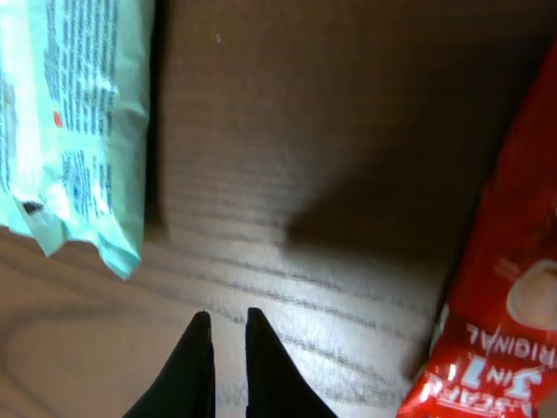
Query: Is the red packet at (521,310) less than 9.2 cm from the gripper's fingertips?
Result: yes
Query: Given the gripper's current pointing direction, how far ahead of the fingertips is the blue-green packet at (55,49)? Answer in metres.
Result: roughly 0.052 m
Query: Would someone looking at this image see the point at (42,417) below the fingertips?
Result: yes
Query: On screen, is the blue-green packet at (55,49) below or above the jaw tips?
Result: above
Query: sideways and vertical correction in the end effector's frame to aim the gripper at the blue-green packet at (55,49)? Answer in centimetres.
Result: left by 5.1 cm, up by 6.6 cm
